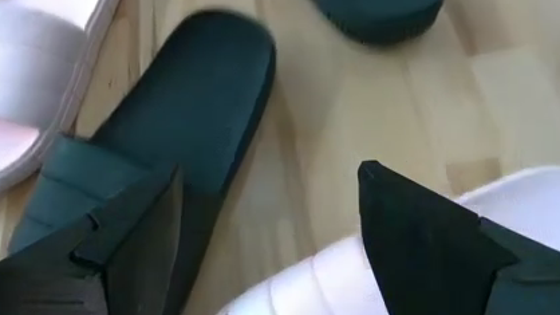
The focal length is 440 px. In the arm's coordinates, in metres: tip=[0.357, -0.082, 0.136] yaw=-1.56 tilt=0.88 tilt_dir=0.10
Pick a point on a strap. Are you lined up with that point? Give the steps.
Strap: pixel (342, 291)
Spot straight below the gripper: (285, 266)
Offset right in the image ≈ 0.025 m
Offset up in the image ≈ -0.012 m
Image right, in the arm's axes = (cos(yaw), sin(yaw)) = (cos(-1.56), sin(-1.56)) = (0.011, -1.000)
Image up, in the arm's axes = (-sin(yaw), cos(yaw)) = (1.000, 0.011)
Move = offset right × image right + offset up × image up = 0.025 × (0.011, -1.000) + (-0.012) × (1.000, 0.011) = (-0.012, -0.025) m
New position = tip + move = (0.357, -0.082) + (-0.012, -0.025) = (0.345, -0.107) m
Distance to move = √((-0.012)² + (-0.025)²) = 0.028 m
Lined up (within 0.02 m)? 0.028 ≥ 0.02, so no
